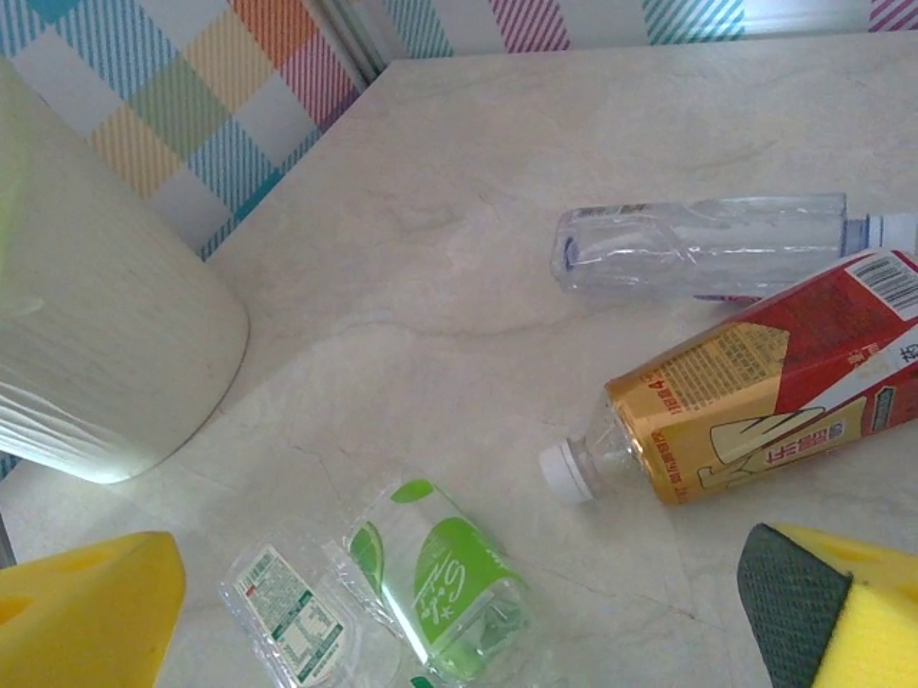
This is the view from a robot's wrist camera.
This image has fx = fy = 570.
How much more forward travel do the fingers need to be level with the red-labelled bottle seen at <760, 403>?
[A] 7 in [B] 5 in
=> [B] 5 in
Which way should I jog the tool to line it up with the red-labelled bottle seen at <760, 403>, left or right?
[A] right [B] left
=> [A] right
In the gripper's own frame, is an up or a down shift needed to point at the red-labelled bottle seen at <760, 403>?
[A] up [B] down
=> [B] down
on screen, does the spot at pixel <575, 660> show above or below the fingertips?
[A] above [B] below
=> [B] below
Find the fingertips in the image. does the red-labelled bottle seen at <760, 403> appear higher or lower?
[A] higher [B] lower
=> [A] higher
